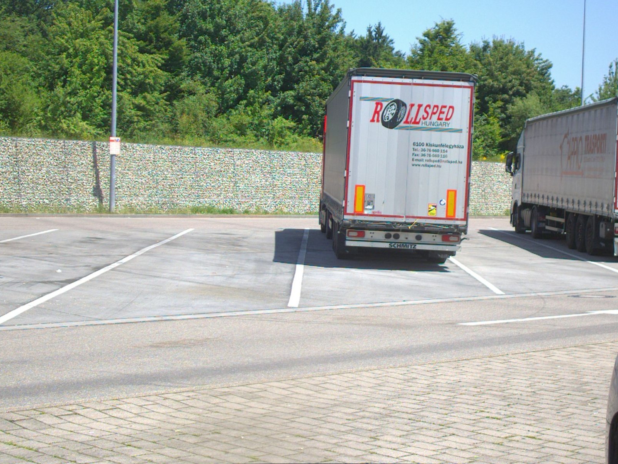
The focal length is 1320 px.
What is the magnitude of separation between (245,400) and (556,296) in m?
14.1

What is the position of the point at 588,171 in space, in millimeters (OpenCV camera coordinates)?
(7702, -1660, 36387)

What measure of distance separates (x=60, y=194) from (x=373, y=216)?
22.6 m

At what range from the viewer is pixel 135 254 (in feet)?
90.0

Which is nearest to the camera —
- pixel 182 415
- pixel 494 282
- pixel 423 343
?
pixel 182 415

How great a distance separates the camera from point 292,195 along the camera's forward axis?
180 feet

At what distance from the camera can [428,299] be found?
21.1 metres

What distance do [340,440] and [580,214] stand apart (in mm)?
31323

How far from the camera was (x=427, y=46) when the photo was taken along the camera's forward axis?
71449mm

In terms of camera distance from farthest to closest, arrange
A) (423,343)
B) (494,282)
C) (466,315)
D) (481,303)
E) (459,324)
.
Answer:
(494,282)
(481,303)
(466,315)
(459,324)
(423,343)

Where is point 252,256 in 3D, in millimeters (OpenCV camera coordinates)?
(-1222, 527, 28711)

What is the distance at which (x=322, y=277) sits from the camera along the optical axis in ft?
80.1

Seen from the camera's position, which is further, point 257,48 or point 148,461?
point 257,48

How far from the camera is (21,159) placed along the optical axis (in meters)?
46.1

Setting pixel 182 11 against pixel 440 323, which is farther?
pixel 182 11

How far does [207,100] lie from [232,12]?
4792mm

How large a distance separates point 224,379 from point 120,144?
38.8m

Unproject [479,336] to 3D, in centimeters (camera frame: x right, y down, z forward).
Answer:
(192, 116, 1485)

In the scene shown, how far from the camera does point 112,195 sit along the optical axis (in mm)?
48470

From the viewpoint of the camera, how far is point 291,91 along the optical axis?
5973cm

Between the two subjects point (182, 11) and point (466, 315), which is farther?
point (182, 11)

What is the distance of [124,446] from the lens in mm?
7391

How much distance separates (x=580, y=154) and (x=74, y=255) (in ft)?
55.3
